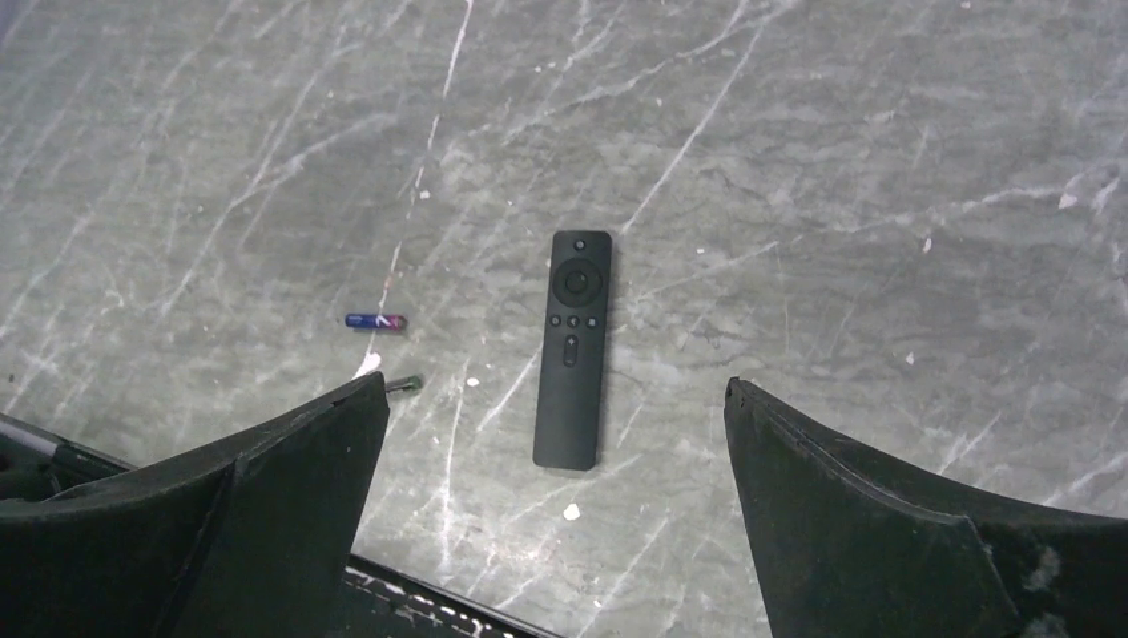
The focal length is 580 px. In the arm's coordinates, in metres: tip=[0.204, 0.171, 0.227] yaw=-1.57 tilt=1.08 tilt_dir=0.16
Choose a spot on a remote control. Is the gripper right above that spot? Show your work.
Remote control: at (573, 348)
Spot straight below the gripper: (666, 409)
Gap right in the picture ≈ -0.055 m
Gap up in the picture ≈ 0.036 m
Picture right, in the arm's axes = (cos(yaw), sin(yaw)) = (cos(-1.57), sin(-1.57)) = (0.001, -1.000)
Picture up, in the arm's axes = (-sin(yaw), cos(yaw)) = (1.000, 0.001)
Move = gap right × picture right + gap up × picture up = -0.055 × (0.001, -1.000) + 0.036 × (1.000, 0.001) = (0.036, 0.055) m
Goal = tip + move = (0.204, 0.171) + (0.036, 0.055) = (0.240, 0.226) m
Length of the move = √(0.036² + 0.055²) = 0.066 m
Lined up (within 0.02 m)? 0.066 ≥ 0.02, so no
